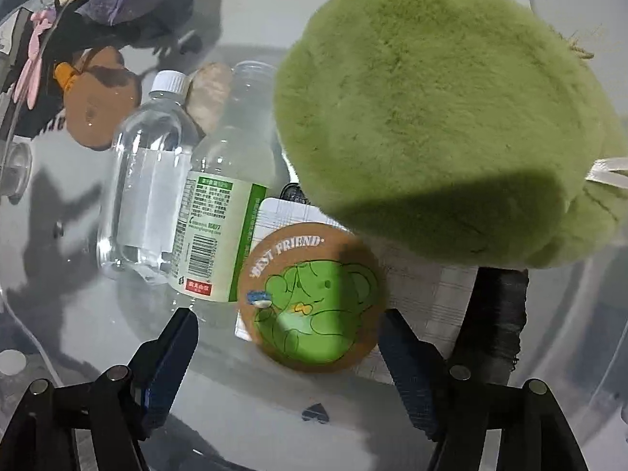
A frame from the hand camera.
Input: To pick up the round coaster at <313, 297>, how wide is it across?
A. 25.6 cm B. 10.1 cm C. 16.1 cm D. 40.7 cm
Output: B. 10.1 cm
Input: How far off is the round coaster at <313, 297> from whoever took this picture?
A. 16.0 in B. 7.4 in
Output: B. 7.4 in
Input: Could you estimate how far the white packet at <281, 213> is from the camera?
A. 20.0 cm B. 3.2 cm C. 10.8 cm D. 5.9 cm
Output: A. 20.0 cm
